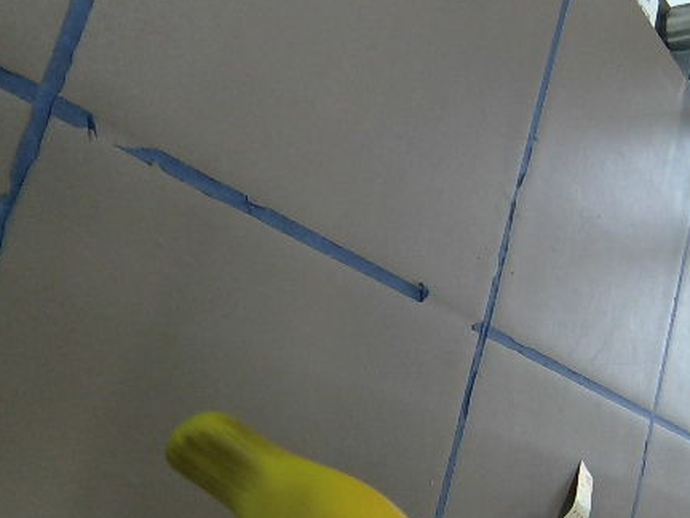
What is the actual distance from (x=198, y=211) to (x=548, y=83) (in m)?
0.394

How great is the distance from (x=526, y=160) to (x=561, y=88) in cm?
8.8

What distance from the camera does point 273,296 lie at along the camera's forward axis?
1.483 feet

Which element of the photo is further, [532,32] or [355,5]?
[532,32]

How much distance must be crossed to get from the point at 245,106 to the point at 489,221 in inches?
10.33

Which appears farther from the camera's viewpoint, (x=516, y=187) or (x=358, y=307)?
(x=516, y=187)

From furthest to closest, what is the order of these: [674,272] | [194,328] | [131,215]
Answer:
[674,272] → [194,328] → [131,215]

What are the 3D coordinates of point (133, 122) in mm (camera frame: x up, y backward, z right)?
(69, -380, -107)

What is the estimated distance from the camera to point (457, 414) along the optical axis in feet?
1.961

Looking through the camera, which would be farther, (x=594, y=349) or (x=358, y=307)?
(x=594, y=349)

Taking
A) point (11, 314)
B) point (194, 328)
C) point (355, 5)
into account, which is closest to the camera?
point (11, 314)

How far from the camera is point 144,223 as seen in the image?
386 millimetres

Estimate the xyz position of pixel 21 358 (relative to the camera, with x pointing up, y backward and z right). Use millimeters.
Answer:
(-46, -342, -149)

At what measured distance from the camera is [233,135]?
0.426 metres

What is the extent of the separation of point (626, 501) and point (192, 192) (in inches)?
27.02

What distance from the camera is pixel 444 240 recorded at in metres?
0.574

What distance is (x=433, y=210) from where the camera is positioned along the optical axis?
563 mm

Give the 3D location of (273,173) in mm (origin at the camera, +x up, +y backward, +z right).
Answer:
(51, -448, -42)

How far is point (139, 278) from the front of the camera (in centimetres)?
38.5

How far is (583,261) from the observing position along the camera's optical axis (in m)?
0.743

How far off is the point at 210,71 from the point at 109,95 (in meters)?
0.064

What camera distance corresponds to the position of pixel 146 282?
0.388m

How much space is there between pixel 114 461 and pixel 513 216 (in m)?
0.400
